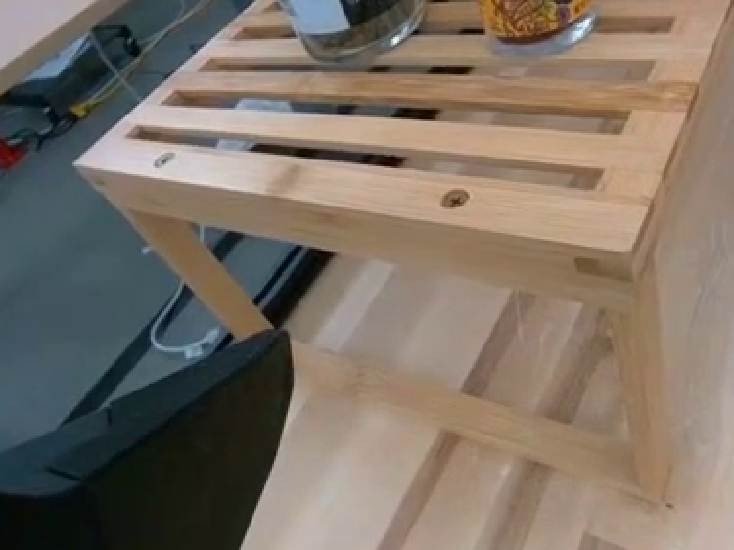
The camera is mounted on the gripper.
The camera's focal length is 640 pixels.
sensor-to-point at x=120, y=365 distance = 1650 millimeters.
depth of the point at x=517, y=429 = 324 millimeters.
the point at x=511, y=87 z distance from camera = 218 millimeters.
the point at x=458, y=429 distance from viewpoint = 340 millimeters.
the point at x=478, y=243 camera range = 183 millimeters.
sensor-to-point at x=697, y=271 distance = 348 millimeters.
the point at x=374, y=323 camera range = 422 millimeters.
the point at x=697, y=271 → the point at x=511, y=87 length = 203 millimeters.
